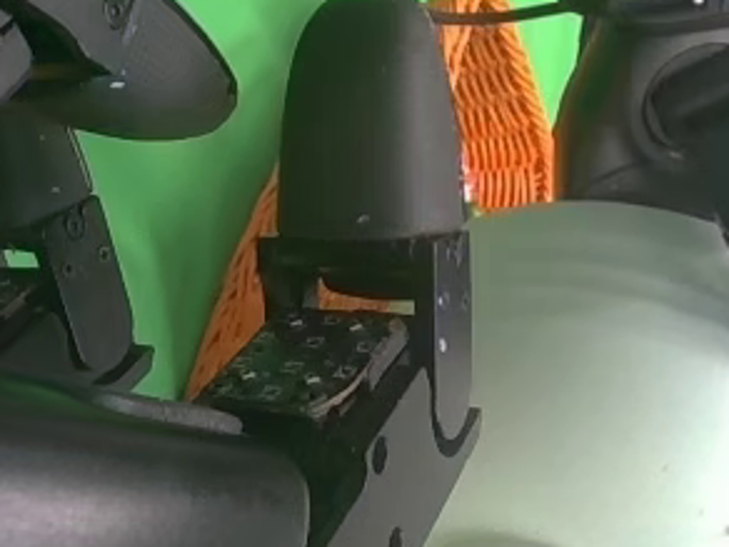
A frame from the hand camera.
Operator: How far back from the lens is the bowl at pixel 687,440? [cm] Leave out the unit.
Robot: 27.1
Operator: How far back from the lens is point 637,243? [cm] Leave out the unit.
Robot: 29.5
Operator: How far back from the lens is point 228,271? [cm] Leave out the unit.
Robot: 41.7
